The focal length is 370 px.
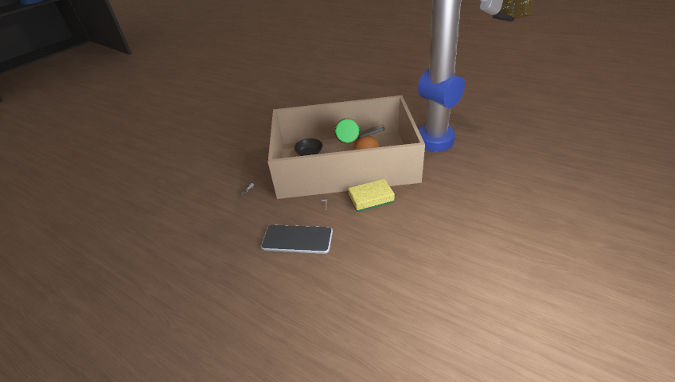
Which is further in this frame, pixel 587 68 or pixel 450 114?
pixel 587 68

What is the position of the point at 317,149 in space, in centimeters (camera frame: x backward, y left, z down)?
(-111.2, 5.8, -12.5)

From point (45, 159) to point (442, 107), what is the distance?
1.25 meters

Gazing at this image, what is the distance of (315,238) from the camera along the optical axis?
846mm

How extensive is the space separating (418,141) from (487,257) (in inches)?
12.57

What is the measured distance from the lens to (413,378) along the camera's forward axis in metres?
0.61

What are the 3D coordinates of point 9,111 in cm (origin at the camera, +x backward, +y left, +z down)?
(-150.3, 132.4, -32.3)

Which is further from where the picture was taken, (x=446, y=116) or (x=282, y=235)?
(x=446, y=116)

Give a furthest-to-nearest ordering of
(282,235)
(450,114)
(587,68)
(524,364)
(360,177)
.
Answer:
(587,68)
(450,114)
(360,177)
(282,235)
(524,364)

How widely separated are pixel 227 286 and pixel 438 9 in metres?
0.76

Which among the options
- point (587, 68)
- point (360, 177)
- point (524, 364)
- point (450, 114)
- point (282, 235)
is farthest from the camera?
point (587, 68)

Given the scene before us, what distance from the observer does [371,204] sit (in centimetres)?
90.7

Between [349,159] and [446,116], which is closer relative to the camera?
[349,159]

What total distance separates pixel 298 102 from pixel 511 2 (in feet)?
2.40

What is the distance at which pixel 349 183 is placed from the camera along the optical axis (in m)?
0.96

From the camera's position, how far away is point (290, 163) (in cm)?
90.1

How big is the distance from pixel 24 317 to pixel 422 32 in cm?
181.2

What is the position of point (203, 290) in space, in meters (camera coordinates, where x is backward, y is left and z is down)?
(-0.773, 0.278, 0.206)

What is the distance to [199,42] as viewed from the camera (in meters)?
1.96

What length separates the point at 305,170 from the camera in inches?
36.17

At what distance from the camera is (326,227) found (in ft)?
2.85

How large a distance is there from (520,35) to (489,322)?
149.2 centimetres

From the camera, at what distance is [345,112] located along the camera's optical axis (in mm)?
1104
